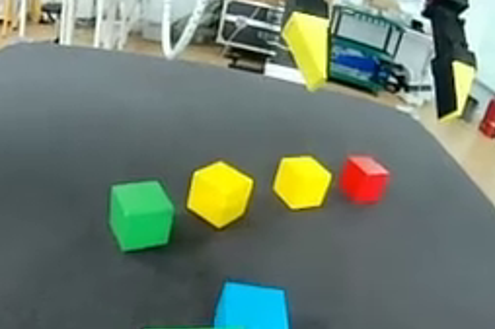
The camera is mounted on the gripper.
Suppose the picture is mirrored top-to-bottom. Is the red cube located at (365, 180) then to the right or left of the blue cube located at (252, 308)?
Answer: right
Is the blue cube located at (252, 308) the wrong answer to 'which is more to the right in this image, the blue cube located at (252, 308) or the red cube located at (365, 180)?'
Answer: yes
Would `dist(the yellow cube located at (219, 195)) > dist(the blue cube located at (252, 308))` evaluate to true, with dist measured from the camera?
Answer: yes
If the camera focused exactly on the blue cube located at (252, 308), would the red cube located at (365, 180) be blurred because it lies behind the focus or in front of the focus?
Answer: behind the focus
